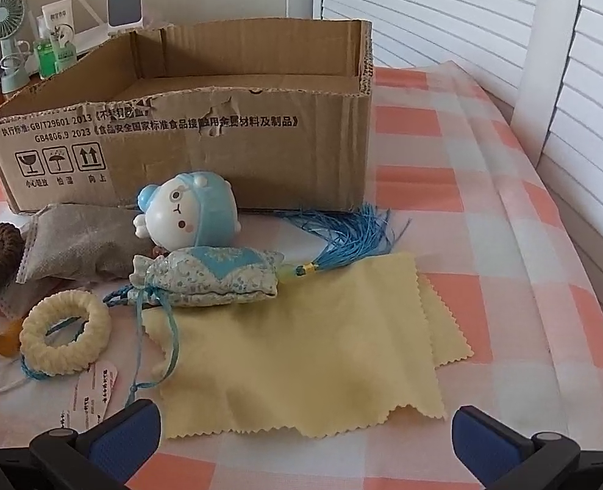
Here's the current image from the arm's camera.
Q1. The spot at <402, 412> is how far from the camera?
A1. 17 cm.

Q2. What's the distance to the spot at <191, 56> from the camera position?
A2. 45 cm.

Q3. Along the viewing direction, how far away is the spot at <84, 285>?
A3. 23 cm.

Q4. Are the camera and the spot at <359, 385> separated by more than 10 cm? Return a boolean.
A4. True

